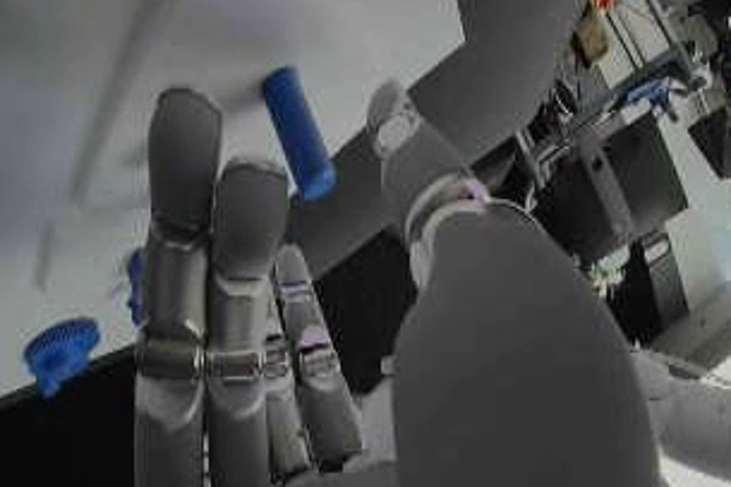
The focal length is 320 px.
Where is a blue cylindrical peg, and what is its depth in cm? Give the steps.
Location: (300, 130)
Opposite edges: (276, 71), (322, 198)
Size in the image = sqrt((322 - 276)**2 + (198 - 71)**2) = 135 px
Real size ~ 4.6 cm
Depth = focal length * real size / size in the image = 320 * 4.6 / 135 = 10.9 cm
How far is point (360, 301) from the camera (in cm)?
175.7
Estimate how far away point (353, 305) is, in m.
1.697
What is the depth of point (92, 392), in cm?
50.1
